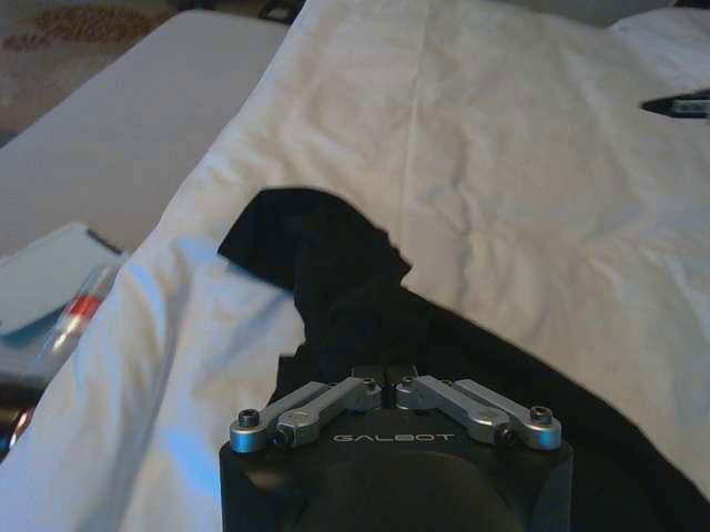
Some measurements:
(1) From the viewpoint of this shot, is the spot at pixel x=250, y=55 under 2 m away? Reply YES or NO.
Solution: YES
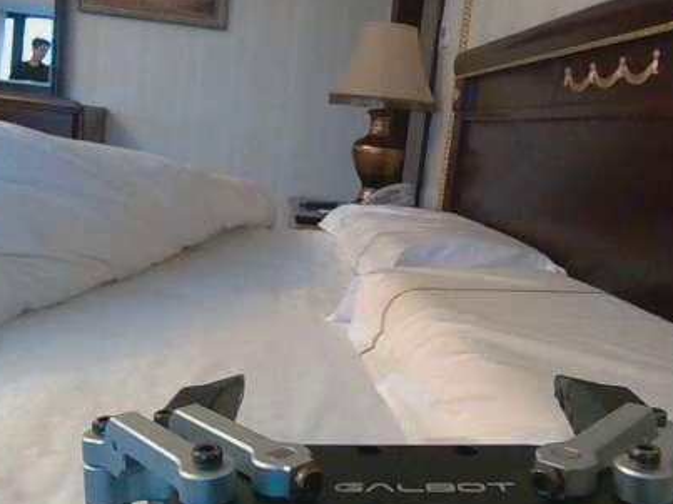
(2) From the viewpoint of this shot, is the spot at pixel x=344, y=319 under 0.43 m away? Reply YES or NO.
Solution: NO
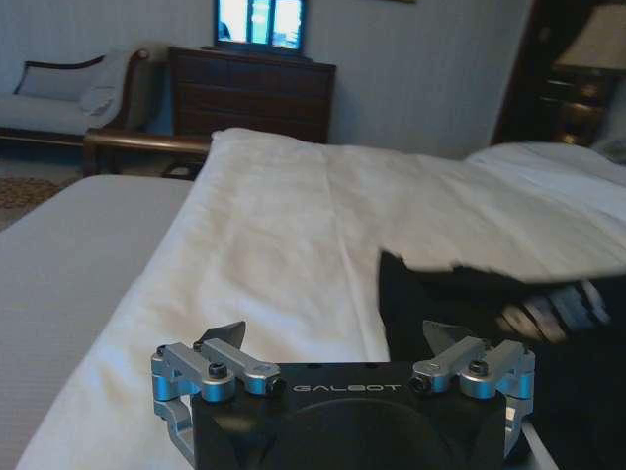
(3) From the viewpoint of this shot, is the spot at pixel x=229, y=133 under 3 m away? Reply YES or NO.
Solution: YES
